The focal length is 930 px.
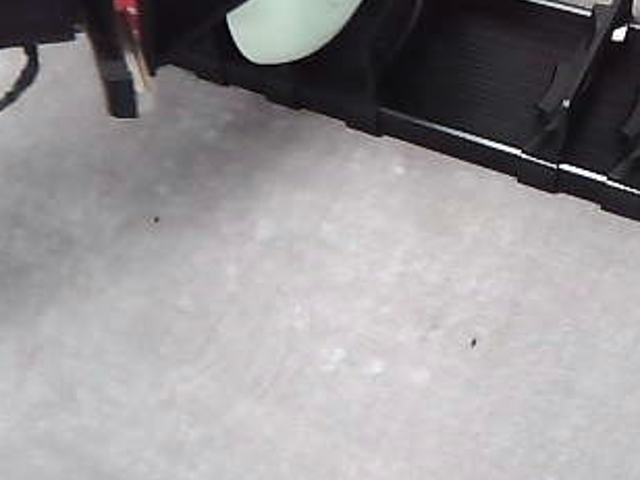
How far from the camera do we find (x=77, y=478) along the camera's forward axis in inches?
20.44

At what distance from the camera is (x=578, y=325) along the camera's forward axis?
1.613 feet

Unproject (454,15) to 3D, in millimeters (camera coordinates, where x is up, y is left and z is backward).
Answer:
(140, -84, -599)

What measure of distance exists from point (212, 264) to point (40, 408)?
0.13 metres

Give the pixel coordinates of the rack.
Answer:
(566, 65)

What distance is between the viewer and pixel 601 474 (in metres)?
0.45

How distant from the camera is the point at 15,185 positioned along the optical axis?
628 millimetres

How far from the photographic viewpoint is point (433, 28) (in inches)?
23.50

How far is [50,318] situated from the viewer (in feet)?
1.88

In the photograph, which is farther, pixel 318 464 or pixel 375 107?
pixel 375 107

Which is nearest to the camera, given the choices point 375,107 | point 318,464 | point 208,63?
point 318,464

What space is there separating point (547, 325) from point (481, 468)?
0.09 metres

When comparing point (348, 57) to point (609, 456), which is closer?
point (609, 456)

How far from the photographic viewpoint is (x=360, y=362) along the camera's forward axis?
51.3cm

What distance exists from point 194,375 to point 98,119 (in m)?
0.20

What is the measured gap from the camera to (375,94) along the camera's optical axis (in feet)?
1.81

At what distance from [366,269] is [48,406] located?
20.0cm

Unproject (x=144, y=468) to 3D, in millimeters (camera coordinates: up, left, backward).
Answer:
(-126, 97, -513)
